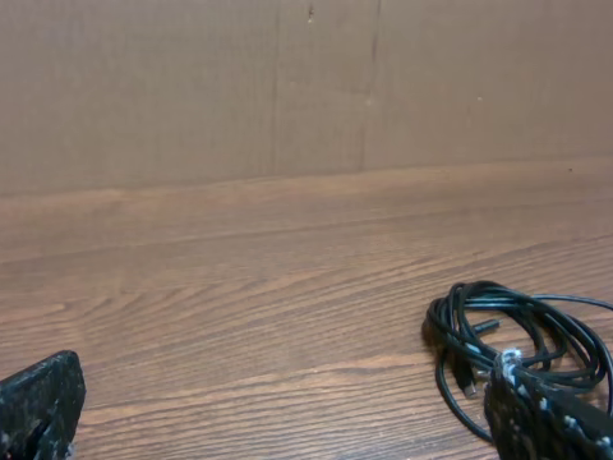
Could you figure out which of the point at column 102, row 82 and the point at column 83, row 286 is farther away?
Options: the point at column 102, row 82 | the point at column 83, row 286
Answer: the point at column 102, row 82
Less than 170 mm from the camera: is that where the point at column 101, row 257 is?
Options: No | Yes
Answer: No
please estimate depth for the point at column 238, row 159
Options: 292 mm | 614 mm
Answer: 614 mm
The point at column 451, row 399 is it farther from camera than the point at column 465, row 220?
Options: No | Yes
Answer: No
The point at column 238, row 159 is how far from the point at column 451, row 399?
Options: 440 mm | 226 mm
Answer: 440 mm
So how far away from us is the point at column 561, row 176 in this picture?
Options: 693 mm | 203 mm | 375 mm
Answer: 693 mm
What's the distance between the point at column 102, row 82 and the point at column 465, row 220?
Options: 237 mm | 113 mm | 497 mm
Answer: 497 mm
